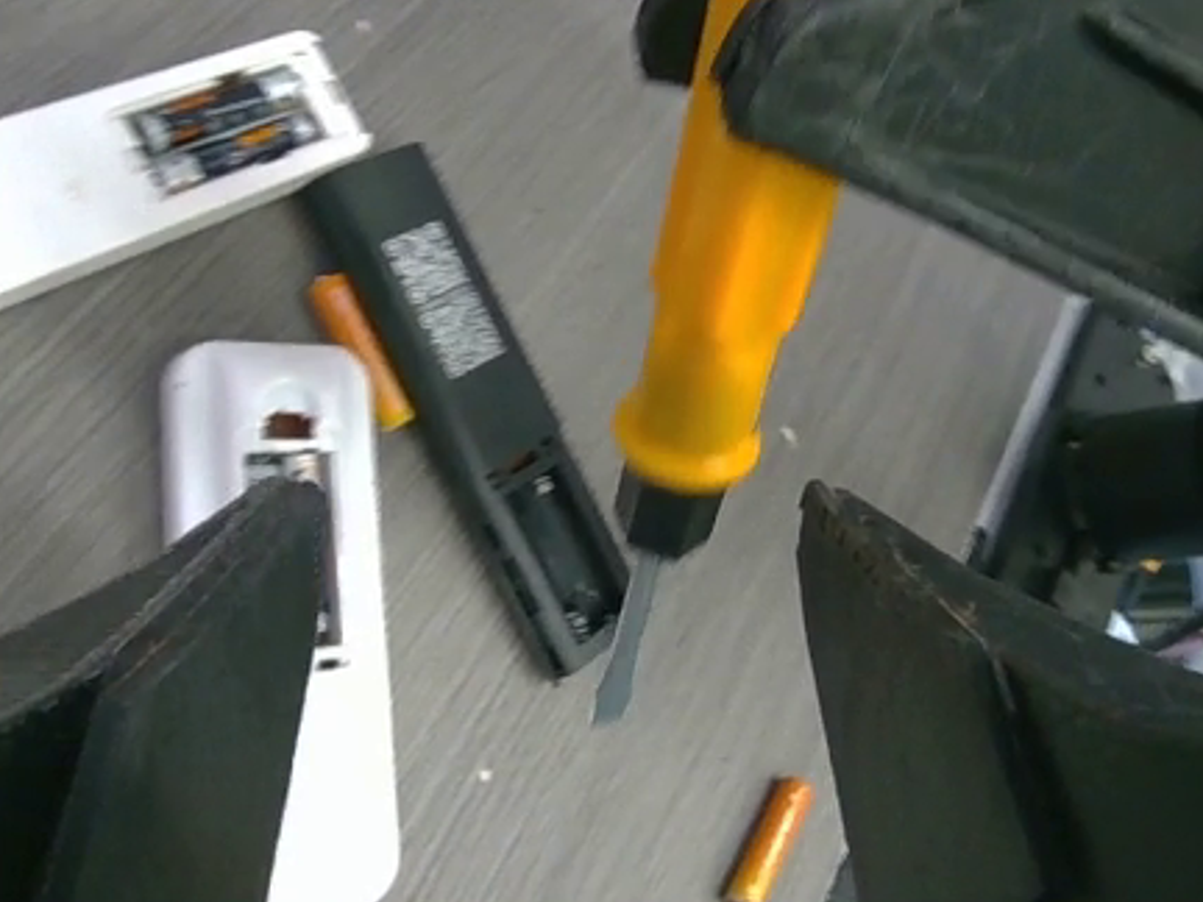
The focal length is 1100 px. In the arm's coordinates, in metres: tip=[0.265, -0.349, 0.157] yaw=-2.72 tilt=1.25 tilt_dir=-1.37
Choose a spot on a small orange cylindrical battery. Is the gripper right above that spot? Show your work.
Small orange cylindrical battery: at (783, 817)
Where the gripper would land: (560, 504)
Gap right in the picture ≈ 0.174 m
Gap up in the picture ≈ -0.057 m
Picture right, in the arm's axes = (cos(yaw), sin(yaw)) = (cos(-2.72), sin(-2.72)) = (-0.912, -0.409)
Picture up, in the arm's axes = (-sin(yaw), cos(yaw)) = (0.409, -0.912)
Move = gap right × picture right + gap up × picture up = 0.174 × (-0.912, -0.409) + (-0.057) × (0.409, -0.912) = (-0.182, -0.019) m
Target = tip + move = (0.265, -0.349) + (-0.182, -0.019) = (0.083, -0.368) m
Length of the move = √((-0.182)² + (-0.019)²) = 0.183 m
Lined up (within 0.02 m)? 0.183 ≥ 0.02, so no
